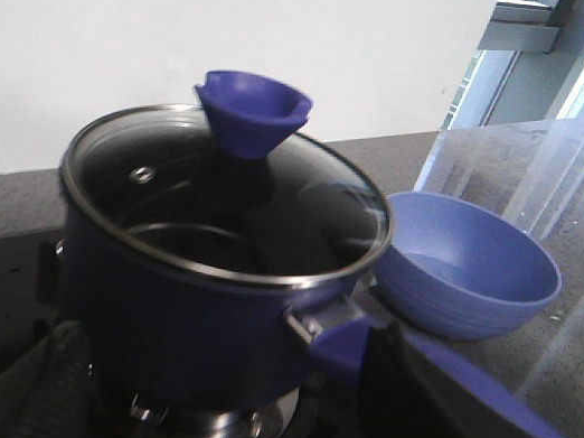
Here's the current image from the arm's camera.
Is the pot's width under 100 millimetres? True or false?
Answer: False.
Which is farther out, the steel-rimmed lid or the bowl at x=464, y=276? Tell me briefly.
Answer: I'd go with the bowl.
